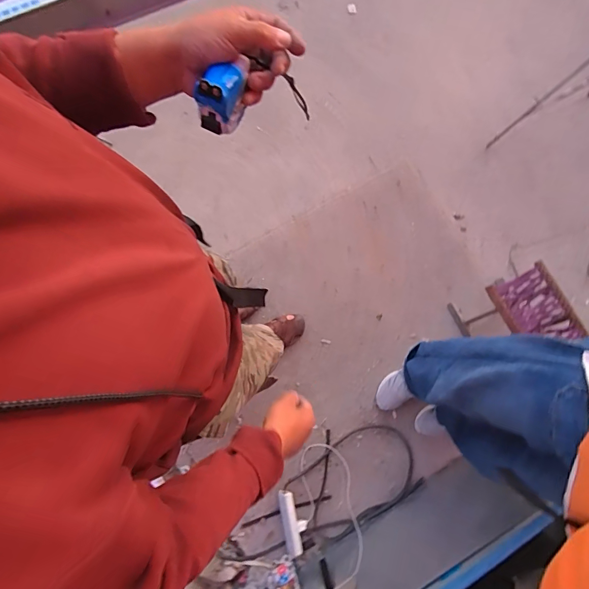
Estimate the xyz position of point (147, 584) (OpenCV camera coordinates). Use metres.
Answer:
(-0.093, 0.183, 0.244)

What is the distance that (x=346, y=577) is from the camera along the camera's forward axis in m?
1.140

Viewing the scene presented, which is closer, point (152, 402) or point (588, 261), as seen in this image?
point (152, 402)

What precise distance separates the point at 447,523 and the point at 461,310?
730 millimetres

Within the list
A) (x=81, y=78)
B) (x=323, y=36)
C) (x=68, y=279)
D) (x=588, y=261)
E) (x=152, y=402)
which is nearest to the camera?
(x=68, y=279)

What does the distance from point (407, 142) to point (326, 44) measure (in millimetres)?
562

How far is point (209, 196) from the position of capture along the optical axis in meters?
1.474

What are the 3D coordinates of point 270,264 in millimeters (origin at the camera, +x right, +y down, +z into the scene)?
(-91, -113, 1451)

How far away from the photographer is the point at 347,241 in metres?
1.475

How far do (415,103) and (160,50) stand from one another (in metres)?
1.580

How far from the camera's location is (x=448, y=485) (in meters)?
1.432

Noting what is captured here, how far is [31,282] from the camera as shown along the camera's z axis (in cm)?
20.6

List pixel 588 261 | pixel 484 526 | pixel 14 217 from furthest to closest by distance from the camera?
pixel 588 261
pixel 484 526
pixel 14 217

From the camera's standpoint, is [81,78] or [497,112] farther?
[497,112]

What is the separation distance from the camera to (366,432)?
4.505ft

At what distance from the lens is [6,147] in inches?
8.51

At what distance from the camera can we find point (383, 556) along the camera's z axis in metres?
1.220

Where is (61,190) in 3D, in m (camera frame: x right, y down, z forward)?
(-0.147, -0.066, 0.243)

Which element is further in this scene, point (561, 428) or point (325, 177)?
point (325, 177)

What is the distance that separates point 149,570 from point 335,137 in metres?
1.560

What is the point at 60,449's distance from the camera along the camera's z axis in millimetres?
194

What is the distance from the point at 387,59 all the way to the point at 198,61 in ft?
5.385

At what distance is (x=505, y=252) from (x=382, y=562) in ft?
3.909
